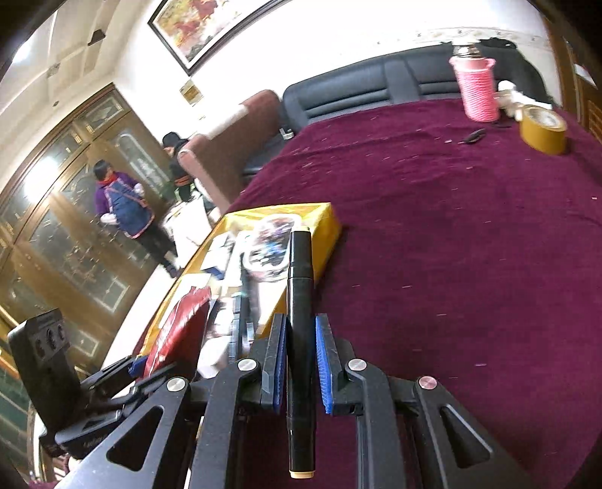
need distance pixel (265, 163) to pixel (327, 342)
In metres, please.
1.423

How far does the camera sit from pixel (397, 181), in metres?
0.324

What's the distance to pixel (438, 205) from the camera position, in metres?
0.256

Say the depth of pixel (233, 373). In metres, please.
0.068

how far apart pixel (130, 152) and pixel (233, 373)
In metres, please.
3.407

